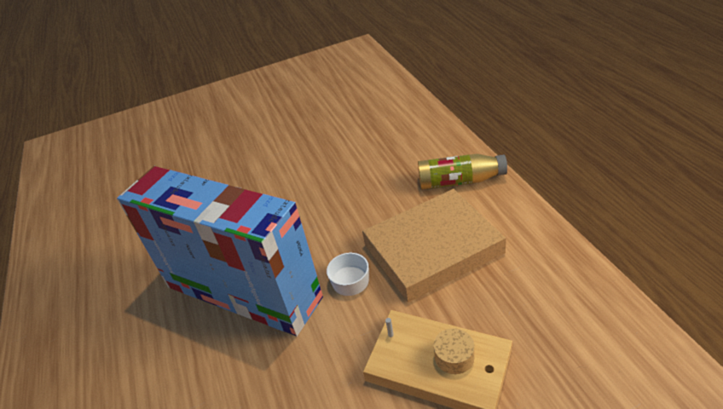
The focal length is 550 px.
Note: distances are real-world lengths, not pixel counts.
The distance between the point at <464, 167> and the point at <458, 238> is 13.6 cm.
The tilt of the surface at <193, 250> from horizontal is 90°.
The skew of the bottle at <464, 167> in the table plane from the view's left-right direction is 2°.
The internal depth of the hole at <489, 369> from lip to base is 1.3 cm.
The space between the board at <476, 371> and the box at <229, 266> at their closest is 9.8 cm.
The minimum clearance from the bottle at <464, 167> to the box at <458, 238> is 2.6 cm.
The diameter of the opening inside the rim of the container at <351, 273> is 5.1 cm.
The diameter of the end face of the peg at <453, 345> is 4.3 cm.
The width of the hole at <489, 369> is 1.0 cm.
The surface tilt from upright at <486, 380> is 90°.
